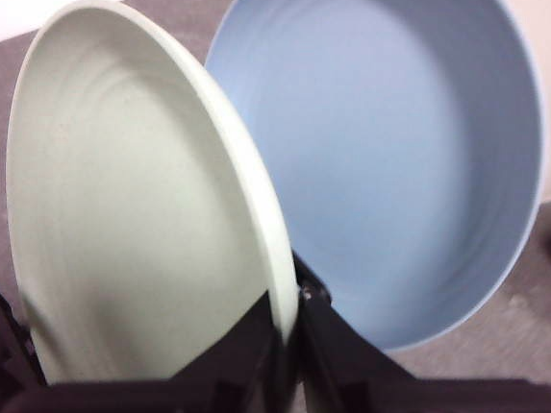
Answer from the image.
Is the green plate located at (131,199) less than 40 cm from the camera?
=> yes
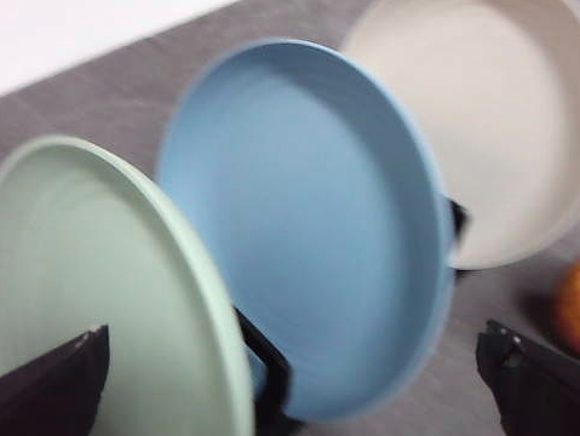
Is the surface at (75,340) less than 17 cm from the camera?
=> yes
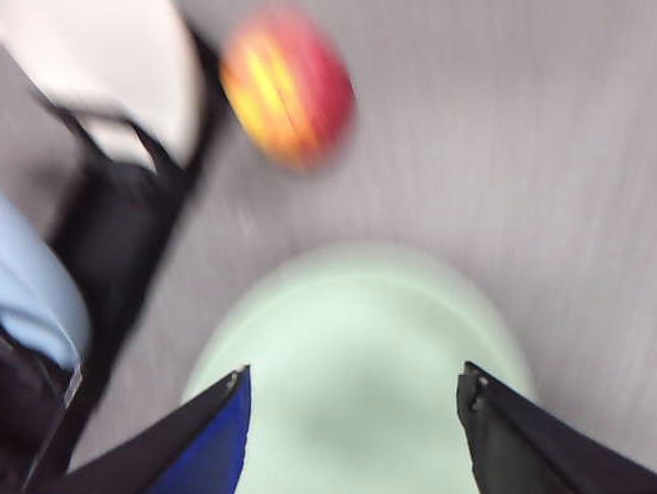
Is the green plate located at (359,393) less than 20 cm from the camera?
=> no
